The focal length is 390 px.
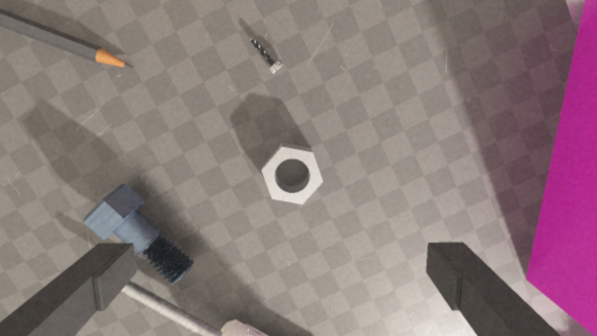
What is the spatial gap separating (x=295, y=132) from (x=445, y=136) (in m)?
0.075

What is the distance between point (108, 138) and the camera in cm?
19.2

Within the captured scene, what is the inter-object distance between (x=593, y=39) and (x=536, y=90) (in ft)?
0.096

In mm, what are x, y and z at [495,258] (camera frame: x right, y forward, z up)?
(106, 210, -49)

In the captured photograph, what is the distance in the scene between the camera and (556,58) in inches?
7.45

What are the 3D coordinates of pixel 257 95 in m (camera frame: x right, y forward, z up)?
(-0.020, 0.190, 0.035)

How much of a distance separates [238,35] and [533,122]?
151mm

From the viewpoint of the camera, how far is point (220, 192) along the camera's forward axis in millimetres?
199

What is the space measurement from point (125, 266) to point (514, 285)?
0.650 feet

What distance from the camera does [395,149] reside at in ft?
0.645

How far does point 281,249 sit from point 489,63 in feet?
0.455

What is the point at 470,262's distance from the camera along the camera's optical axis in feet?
0.358

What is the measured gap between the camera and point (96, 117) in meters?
0.190

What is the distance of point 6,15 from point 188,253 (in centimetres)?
13.8

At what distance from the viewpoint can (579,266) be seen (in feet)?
0.579

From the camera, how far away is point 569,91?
19.0 cm

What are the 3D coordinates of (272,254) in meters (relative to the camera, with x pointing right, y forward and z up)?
(-0.014, 0.207, -0.046)

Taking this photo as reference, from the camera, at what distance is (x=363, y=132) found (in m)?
0.195
